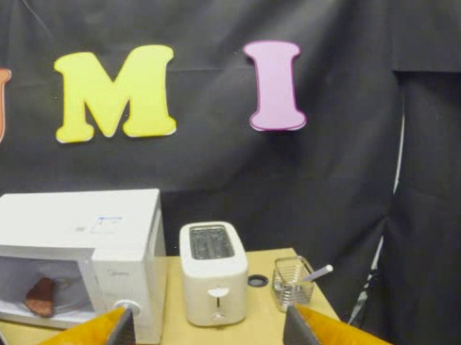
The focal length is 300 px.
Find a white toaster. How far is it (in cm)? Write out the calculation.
Pixel: (213, 251)
Endpoints: (183, 276), (246, 270)
Apparent span = sqrt((246 - 183)^2 + (276 - 270)^2) = 63 px
True span ≈ 11.8 cm
Distance from the camera = focal length * true span / apparent span = 300 * 11.8 / 63 = 56.2 cm
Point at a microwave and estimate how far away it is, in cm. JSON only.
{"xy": [77, 238], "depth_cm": 47.5}
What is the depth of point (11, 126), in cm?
78.6
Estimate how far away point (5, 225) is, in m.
0.519
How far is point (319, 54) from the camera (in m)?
0.759
